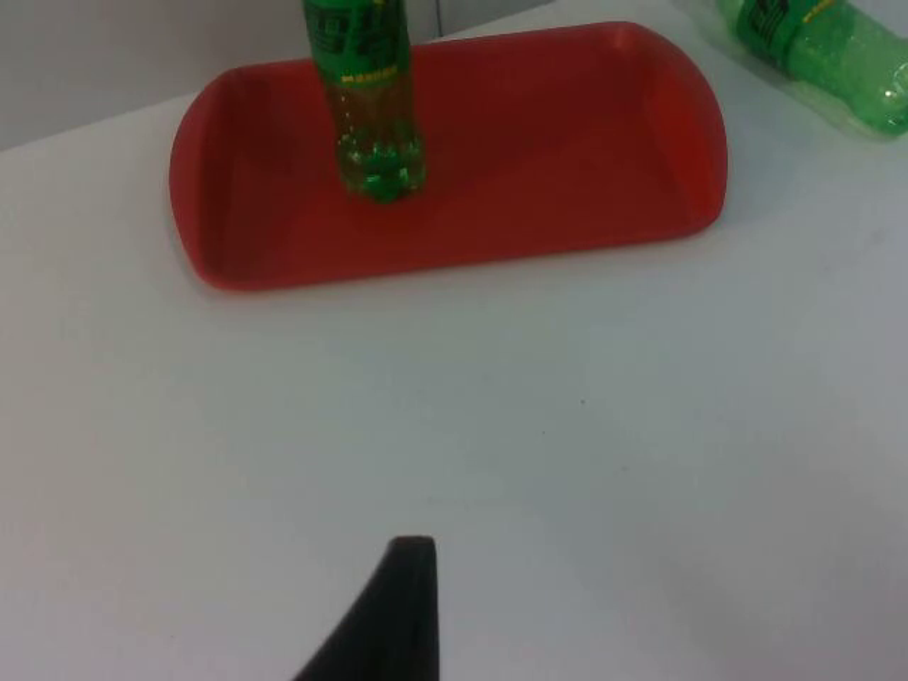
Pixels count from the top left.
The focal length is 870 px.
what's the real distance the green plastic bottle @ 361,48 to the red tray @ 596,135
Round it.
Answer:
8 inches
